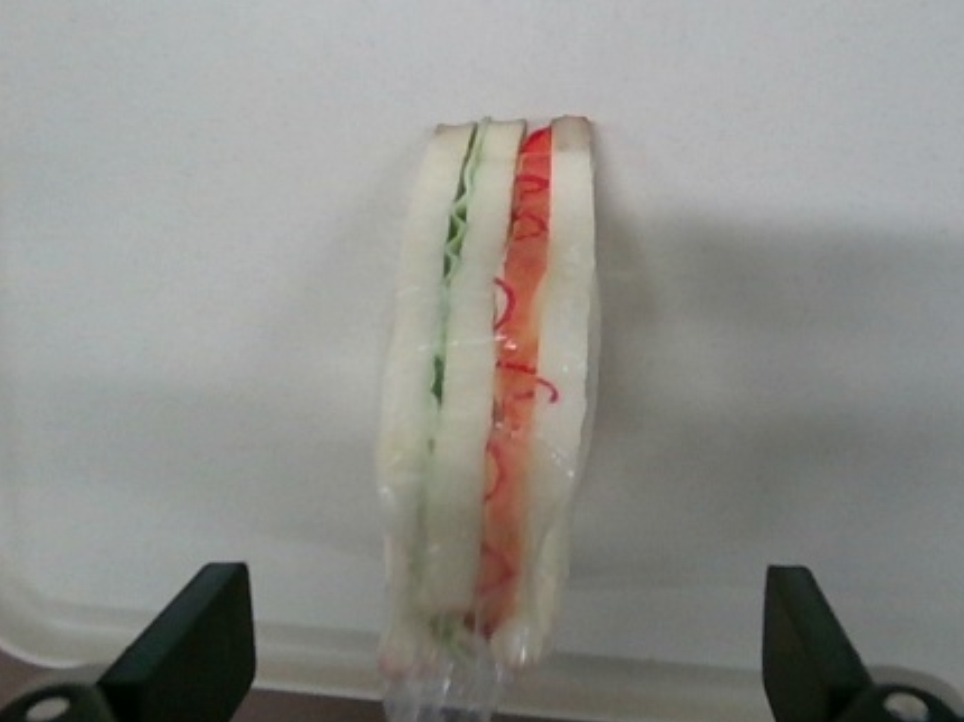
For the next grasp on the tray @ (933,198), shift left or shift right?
Right.
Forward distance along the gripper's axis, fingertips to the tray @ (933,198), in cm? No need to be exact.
11 cm.
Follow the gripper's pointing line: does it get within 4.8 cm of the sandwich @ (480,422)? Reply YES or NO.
YES.
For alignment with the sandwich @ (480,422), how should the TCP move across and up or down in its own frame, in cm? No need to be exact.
1 cm left; 2 cm up.
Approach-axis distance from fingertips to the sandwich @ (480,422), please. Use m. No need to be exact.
0.03 m.
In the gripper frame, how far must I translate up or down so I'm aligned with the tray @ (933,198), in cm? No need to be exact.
7 cm up.
